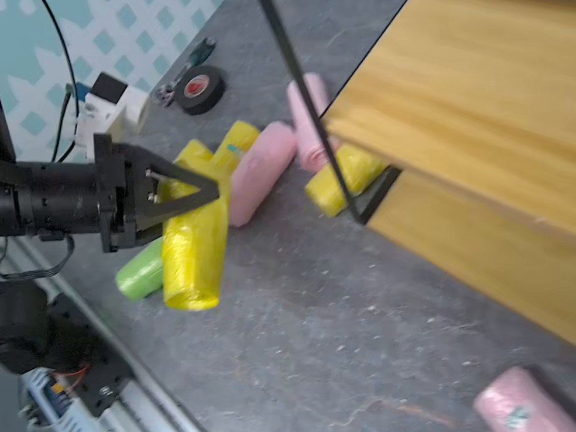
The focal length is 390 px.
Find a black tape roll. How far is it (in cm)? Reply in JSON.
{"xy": [201, 86], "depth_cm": 66.8}
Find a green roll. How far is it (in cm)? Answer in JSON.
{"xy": [139, 278], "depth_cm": 51.8}
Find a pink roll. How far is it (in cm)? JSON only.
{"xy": [525, 420], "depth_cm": 32.1}
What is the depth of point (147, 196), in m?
0.339
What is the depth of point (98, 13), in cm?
66.5
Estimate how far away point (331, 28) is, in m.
0.639
